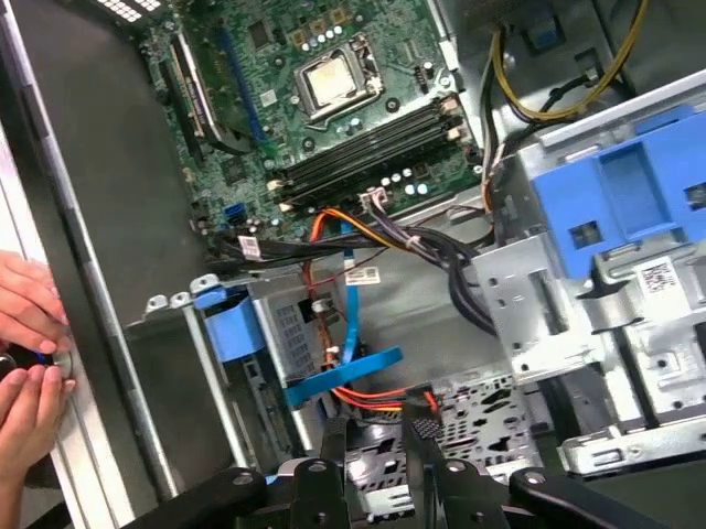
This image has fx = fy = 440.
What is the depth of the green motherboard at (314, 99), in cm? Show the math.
Physical size ≈ 24.6 cm
Edge pixels: (173, 135), (445, 66)
Apparent size = √((445 − 173)² + (135 − 66)²) = 281 px
Depth = focal length × physical size / apparent size = 440 × 24.6 / 281 = 38.5 cm
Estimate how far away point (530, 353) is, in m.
0.193
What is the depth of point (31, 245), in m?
0.476
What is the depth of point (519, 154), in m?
0.191
